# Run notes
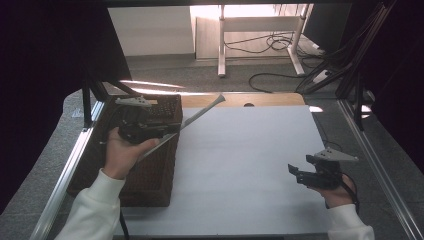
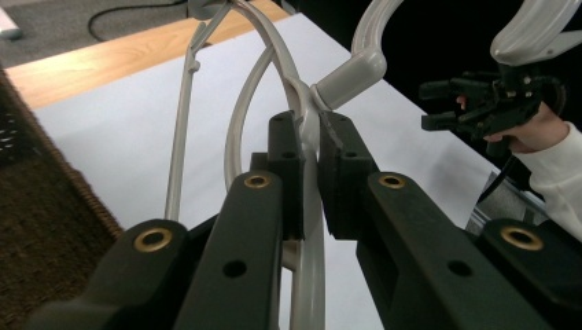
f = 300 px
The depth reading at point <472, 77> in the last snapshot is 42.0 cm.
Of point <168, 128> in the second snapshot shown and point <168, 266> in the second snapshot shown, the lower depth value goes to point <168, 266> in the second snapshot shown.
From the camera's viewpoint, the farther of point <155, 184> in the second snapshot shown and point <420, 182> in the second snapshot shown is point <420, 182> in the second snapshot shown.
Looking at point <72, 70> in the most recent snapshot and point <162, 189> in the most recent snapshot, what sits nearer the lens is point <162, 189> in the most recent snapshot.
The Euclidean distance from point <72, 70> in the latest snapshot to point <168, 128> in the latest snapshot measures 17.6 cm.
